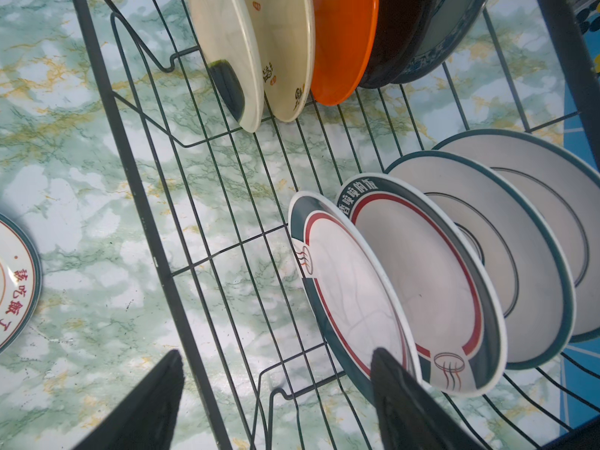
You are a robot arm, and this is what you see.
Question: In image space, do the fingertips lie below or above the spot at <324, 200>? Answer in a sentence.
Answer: The fingertips appear below the spot at <324, 200> in the photo.

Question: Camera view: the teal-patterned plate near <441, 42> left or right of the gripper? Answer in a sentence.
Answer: For alignment with the teal-patterned plate near <441, 42>, the direction of travel is right.

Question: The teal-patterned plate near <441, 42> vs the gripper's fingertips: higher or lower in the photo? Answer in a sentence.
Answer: The teal-patterned plate near <441, 42> is higher in the photo.

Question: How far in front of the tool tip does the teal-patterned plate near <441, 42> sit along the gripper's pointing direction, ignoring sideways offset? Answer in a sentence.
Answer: Ignoring sideways offset, the teal-patterned plate near <441, 42> is ahead of the fingertips along the approach axis by 0.207 m.

